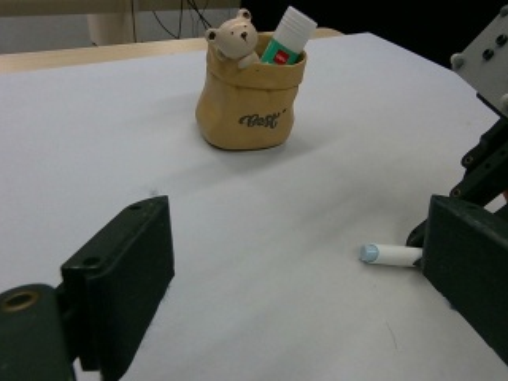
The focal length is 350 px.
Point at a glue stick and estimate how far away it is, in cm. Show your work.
Location: (296, 27)
Edges: (275, 33), (303, 48)
Apparent size = sqrt((303 - 275)^2 + (48 - 33)^2) = 32 px
Real size: about 2.4 cm
Depth = focal length * real size / apparent size = 350 * 2.4 / 32 = 26.2 cm
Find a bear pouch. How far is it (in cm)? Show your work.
Location: (245, 115)
Edges: (203, 88), (293, 106)
Apparent size = sqrt((293 - 203)^2 + (106 - 88)^2) = 92 px
Real size: about 7.3 cm
Depth = focal length * real size / apparent size = 350 * 7.3 / 92 = 27.8 cm
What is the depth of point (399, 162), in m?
0.319
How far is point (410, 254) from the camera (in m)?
0.217
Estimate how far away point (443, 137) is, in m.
0.374
